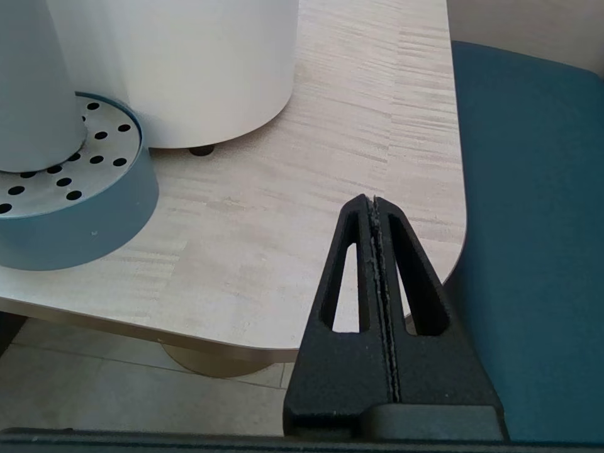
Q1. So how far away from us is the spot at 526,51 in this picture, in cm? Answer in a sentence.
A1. The camera is separated from the spot at 526,51 by 106.5 centimeters.

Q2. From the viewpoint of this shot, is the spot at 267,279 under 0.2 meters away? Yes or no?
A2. no

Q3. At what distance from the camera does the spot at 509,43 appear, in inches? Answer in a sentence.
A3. Relative to the camera, the spot at 509,43 sits at a depth of 42.0 inches.

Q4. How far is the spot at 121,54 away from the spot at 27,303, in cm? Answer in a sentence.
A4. Going straight from the spot at 121,54 to the spot at 27,303 covers 15.5 centimeters.

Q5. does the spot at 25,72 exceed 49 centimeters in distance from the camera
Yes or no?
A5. no

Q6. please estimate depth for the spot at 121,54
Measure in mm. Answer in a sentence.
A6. In this image, the depth of the spot at 121,54 is roughly 251 millimeters.

